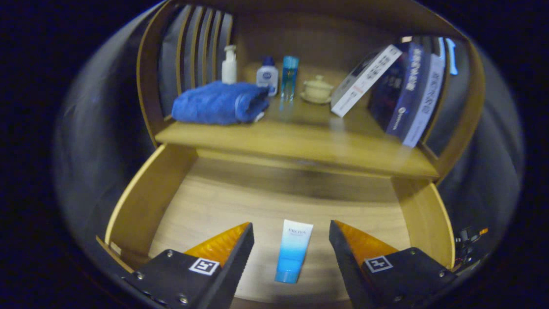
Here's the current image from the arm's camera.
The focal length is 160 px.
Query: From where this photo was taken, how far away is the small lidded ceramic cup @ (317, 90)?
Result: 36.5 centimeters
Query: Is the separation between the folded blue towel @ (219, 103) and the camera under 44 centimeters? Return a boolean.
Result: true
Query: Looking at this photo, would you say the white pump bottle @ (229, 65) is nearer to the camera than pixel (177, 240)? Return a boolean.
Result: false
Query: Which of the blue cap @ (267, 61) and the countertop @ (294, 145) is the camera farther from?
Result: the blue cap
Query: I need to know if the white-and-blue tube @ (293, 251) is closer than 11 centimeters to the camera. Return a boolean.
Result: false
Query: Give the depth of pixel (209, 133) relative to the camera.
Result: 25.0 centimeters
